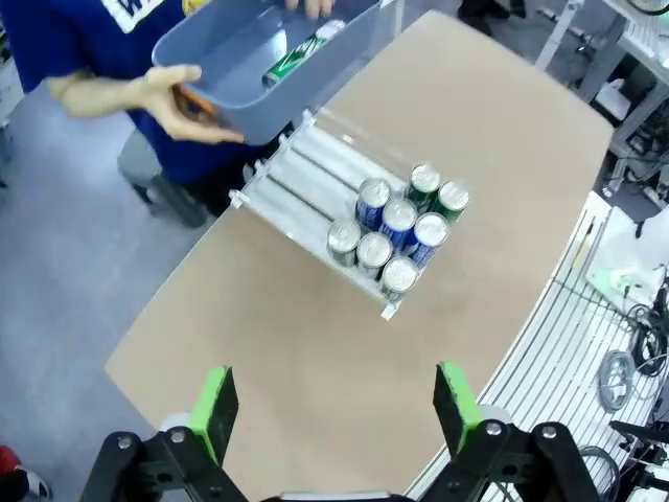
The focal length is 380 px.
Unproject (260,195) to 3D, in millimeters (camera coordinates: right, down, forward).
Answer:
(-148, -115, 726)

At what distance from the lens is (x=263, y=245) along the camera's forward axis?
0.70 metres

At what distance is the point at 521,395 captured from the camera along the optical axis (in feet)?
2.40

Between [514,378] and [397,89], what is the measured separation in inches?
27.43

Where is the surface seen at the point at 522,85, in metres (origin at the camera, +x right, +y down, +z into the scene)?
(0.460, -0.415, 0.786)

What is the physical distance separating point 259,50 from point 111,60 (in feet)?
0.81

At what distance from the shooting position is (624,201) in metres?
1.64

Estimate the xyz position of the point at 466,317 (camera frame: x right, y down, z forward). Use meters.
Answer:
(0.239, 0.116, 0.654)

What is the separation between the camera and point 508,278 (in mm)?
669

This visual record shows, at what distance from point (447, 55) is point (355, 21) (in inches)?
20.24

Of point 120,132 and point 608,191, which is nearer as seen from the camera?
point 608,191

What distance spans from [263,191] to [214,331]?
28.5 centimetres

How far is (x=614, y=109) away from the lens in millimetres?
1496

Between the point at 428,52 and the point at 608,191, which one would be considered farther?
the point at 608,191

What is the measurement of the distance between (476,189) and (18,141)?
290.8cm

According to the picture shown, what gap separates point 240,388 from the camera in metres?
0.63

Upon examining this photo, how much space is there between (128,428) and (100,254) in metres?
0.86

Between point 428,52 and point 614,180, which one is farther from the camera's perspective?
point 614,180

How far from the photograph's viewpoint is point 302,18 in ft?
1.65

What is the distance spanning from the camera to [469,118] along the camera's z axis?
760 mm

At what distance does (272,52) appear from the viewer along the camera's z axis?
0.50 m

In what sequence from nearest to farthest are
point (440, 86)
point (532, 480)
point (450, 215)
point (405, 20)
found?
1. point (532, 480)
2. point (450, 215)
3. point (440, 86)
4. point (405, 20)

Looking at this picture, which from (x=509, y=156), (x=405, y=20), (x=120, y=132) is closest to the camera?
(x=509, y=156)
